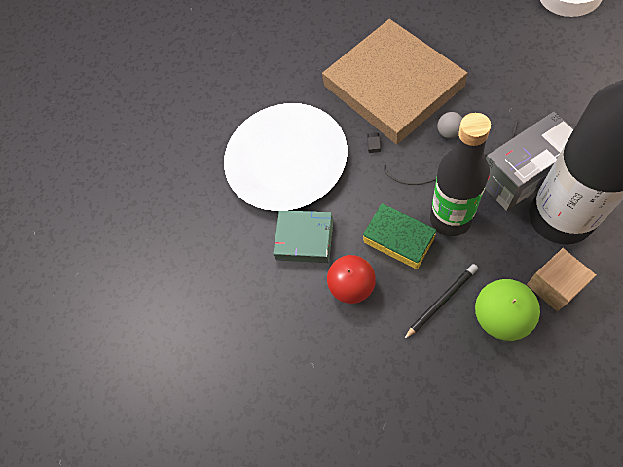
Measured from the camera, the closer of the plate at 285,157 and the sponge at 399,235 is the sponge.
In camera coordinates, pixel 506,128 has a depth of 775 mm.
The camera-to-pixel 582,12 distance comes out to 829 mm.
